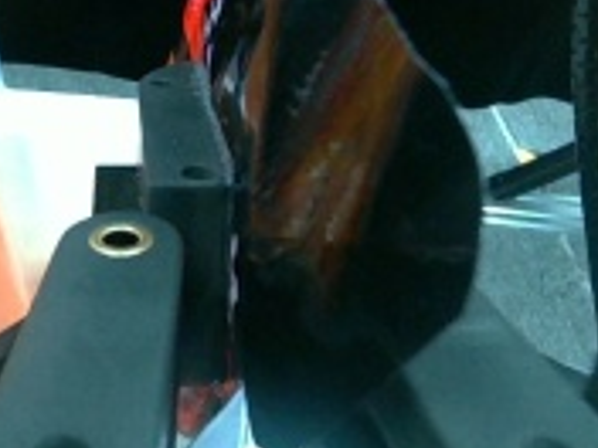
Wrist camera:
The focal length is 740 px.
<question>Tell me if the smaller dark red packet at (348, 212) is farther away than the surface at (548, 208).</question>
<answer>no</answer>
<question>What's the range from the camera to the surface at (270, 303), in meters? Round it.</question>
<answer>0.08 meters</answer>
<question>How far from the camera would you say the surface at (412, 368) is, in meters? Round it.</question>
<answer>0.07 meters</answer>
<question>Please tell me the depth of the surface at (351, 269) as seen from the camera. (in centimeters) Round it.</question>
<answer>7 centimeters</answer>
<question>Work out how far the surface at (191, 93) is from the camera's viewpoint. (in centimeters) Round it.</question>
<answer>11 centimeters</answer>
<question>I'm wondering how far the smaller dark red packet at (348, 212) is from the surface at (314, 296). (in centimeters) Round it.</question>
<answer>1 centimeter</answer>
